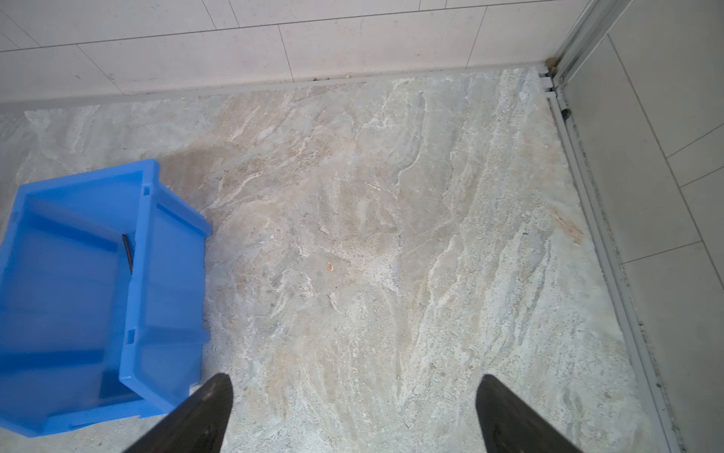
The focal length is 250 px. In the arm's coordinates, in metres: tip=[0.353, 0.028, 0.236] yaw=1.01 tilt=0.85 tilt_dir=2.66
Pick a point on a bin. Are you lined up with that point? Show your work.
Bin: at (104, 335)
Spot straight below the gripper: (369, 357)
Offset right in the image ≈ -0.337 m
Offset up in the image ≈ 0.018 m
Image right, in the arm's axes = (cos(yaw), sin(yaw)) = (cos(1.01), sin(1.01)) = (0.532, 0.847)
Image up, in the arm's axes = (-sin(yaw), cos(yaw)) = (-0.847, 0.532)
Move = offset right × image right + offset up × image up = -0.337 × (0.532, 0.847) + 0.018 × (-0.847, 0.532) = (-0.195, -0.276) m
New position = tip + move = (0.353, 0.028) + (-0.195, -0.276) = (0.158, -0.248) m
Distance to move = √((-0.195)² + (-0.276)²) = 0.338 m
Lined up (within 0.02 m)? 0.338 ≥ 0.02, so no
